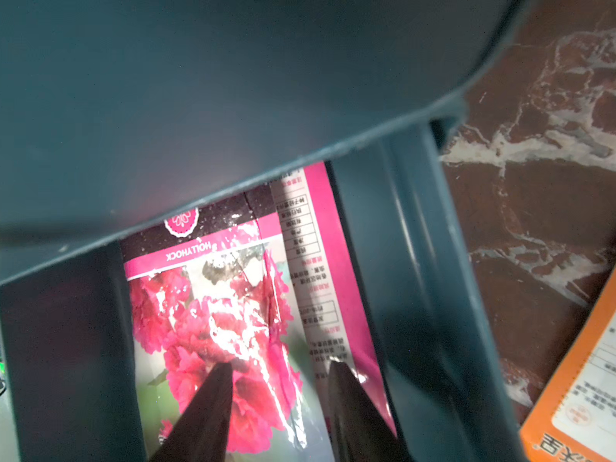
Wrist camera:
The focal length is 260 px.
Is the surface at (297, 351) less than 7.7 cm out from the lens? Nope
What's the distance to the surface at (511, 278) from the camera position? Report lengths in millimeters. 174
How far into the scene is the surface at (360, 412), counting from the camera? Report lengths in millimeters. 72
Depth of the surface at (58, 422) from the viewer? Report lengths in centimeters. 11.3
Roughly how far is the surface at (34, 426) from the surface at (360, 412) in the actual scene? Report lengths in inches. 5.8
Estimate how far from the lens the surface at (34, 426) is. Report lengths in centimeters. 10.5
